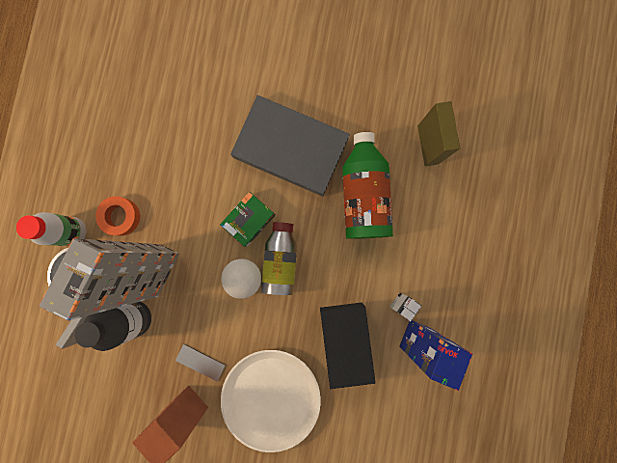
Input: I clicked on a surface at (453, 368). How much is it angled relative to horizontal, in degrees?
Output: 0°
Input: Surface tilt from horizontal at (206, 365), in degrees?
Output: 0°
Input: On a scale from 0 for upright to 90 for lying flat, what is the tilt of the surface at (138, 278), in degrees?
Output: 0°
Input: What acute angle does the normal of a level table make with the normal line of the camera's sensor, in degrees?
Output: 3°
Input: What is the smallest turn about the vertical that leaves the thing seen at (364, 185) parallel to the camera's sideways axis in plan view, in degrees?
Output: 87°
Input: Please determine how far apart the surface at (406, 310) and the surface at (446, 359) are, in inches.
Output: 4 inches
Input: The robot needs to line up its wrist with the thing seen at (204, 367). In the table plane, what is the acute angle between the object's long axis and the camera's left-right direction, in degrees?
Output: 26°
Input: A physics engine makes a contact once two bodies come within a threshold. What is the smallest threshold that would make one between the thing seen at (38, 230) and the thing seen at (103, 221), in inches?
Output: 1 inch
